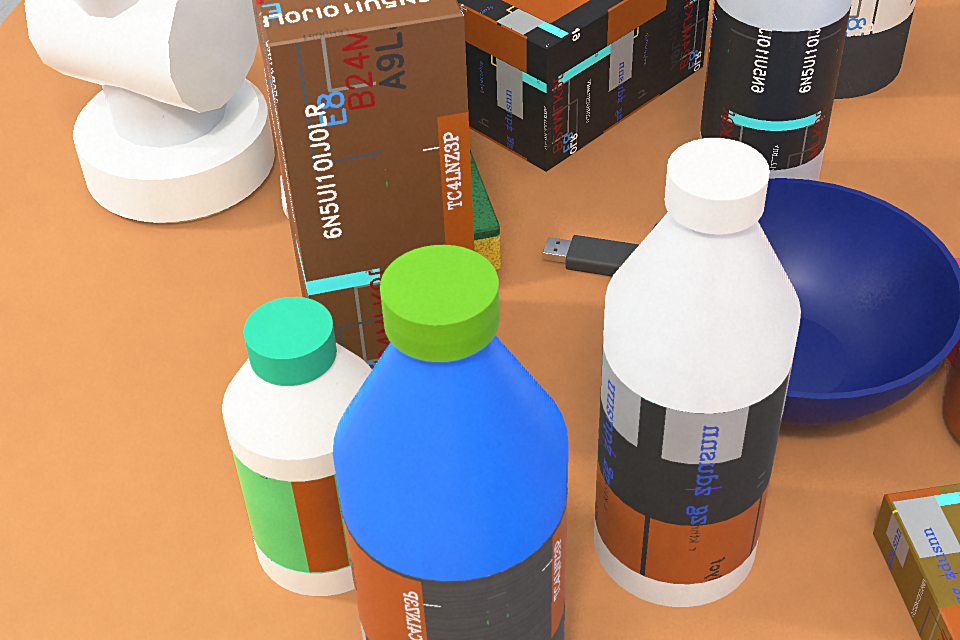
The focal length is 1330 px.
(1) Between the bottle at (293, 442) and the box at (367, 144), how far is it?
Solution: 108 mm
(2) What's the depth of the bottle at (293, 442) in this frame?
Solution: 452 mm
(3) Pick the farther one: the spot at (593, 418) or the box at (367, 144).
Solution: the spot at (593, 418)
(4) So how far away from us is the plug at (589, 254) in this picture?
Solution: 633 mm
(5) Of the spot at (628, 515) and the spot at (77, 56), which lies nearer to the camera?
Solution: the spot at (628, 515)
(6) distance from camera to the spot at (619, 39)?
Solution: 681 mm
